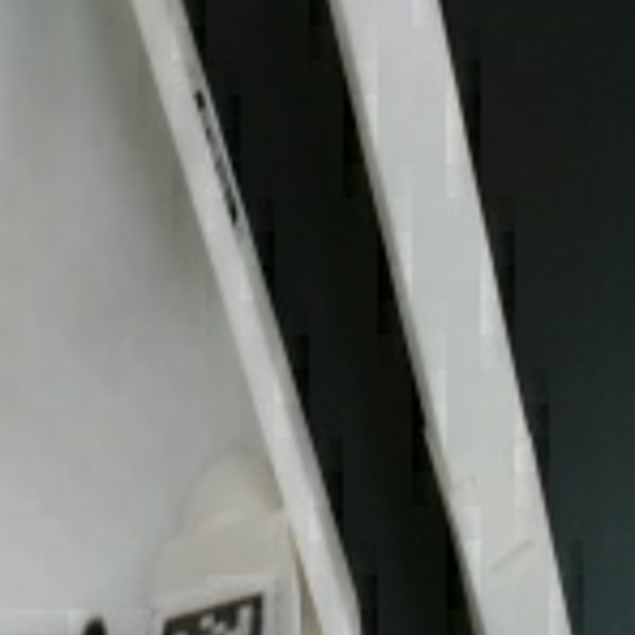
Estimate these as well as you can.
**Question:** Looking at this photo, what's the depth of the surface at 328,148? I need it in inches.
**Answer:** About 7.1 in from the camera.

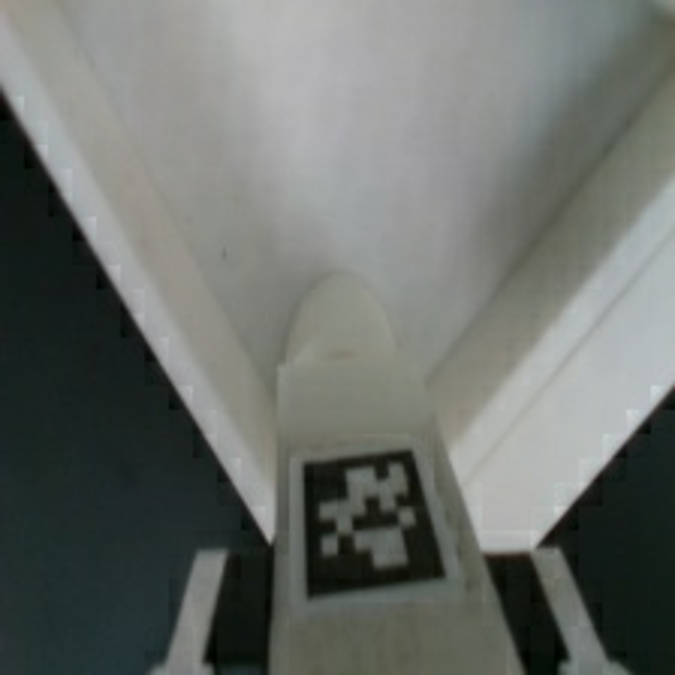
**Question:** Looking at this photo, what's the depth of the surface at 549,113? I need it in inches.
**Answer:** About 5.1 in from the camera.

